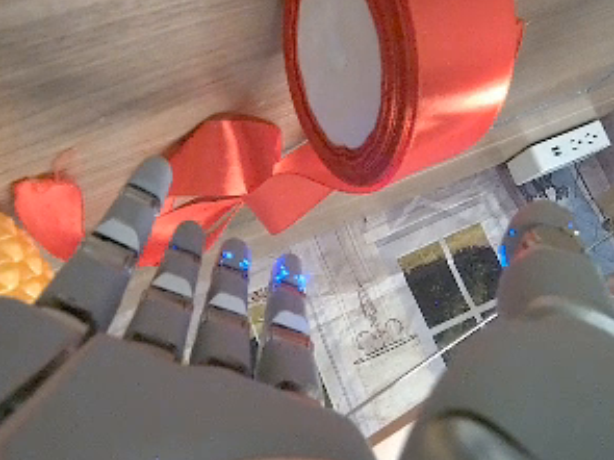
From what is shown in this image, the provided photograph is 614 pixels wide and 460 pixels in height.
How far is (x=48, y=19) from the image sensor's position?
160 millimetres

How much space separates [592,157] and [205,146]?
0.856 meters

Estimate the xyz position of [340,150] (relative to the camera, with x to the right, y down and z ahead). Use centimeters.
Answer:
(1.3, -2.9, 19.3)

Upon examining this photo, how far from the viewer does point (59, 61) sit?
0.585 feet

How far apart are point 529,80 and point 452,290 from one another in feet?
1.319

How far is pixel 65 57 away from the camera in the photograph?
178 millimetres

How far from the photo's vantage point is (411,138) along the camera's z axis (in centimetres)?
15.6

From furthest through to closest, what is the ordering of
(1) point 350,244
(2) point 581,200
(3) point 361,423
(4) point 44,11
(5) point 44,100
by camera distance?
(2) point 581,200 > (1) point 350,244 > (3) point 361,423 > (5) point 44,100 > (4) point 44,11

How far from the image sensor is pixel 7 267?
0.228 metres

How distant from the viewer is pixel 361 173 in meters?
0.185

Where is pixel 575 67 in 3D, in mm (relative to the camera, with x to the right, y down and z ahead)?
(265, -148, 497)

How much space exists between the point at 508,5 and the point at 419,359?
0.670 meters

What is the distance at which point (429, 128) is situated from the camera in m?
0.157

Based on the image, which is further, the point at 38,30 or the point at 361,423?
the point at 361,423

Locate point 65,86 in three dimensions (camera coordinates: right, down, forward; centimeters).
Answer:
(-10.3, -5.6, 19.3)

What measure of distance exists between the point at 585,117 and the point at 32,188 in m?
0.826

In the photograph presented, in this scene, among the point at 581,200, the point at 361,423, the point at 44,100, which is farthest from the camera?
the point at 581,200

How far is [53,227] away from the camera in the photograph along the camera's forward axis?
0.289 m

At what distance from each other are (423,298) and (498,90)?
65.8 centimetres

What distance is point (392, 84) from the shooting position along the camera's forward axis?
6.03 inches

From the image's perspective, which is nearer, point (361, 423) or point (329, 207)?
point (329, 207)

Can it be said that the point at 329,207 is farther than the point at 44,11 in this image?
Yes

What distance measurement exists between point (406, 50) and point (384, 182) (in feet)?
0.153
